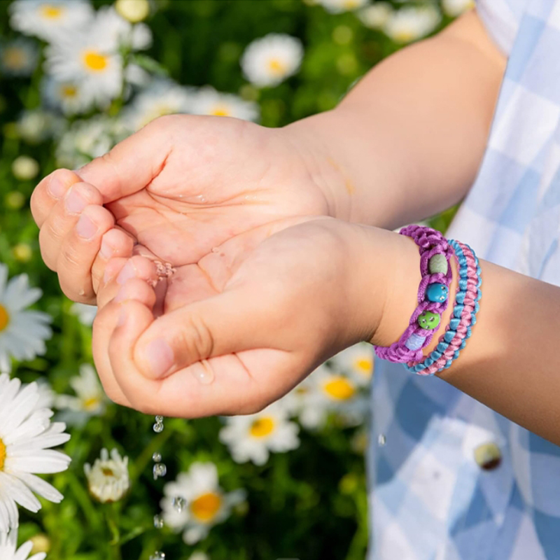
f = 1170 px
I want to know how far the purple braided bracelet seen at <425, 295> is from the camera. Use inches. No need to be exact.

16 inches

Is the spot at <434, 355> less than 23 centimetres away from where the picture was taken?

no

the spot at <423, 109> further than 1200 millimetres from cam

no

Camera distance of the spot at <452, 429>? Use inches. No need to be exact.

20 inches

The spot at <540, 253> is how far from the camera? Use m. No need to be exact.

0.45 metres

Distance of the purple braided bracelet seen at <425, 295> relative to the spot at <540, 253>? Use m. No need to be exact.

0.07 metres

